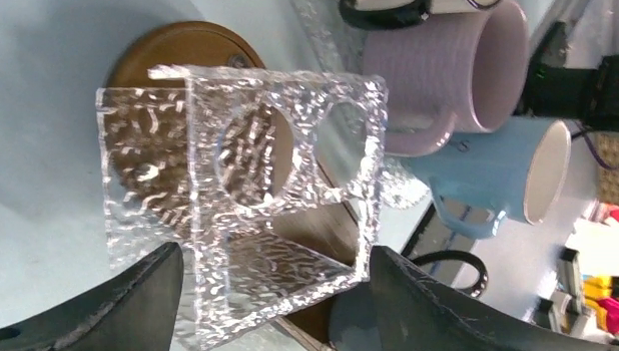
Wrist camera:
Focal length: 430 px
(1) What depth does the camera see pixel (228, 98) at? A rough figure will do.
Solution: Its depth is about 14 cm.
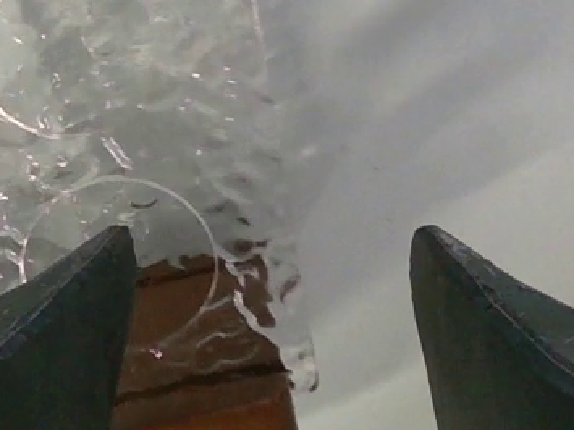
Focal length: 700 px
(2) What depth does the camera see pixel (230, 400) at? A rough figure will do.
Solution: Its depth is about 15 cm.
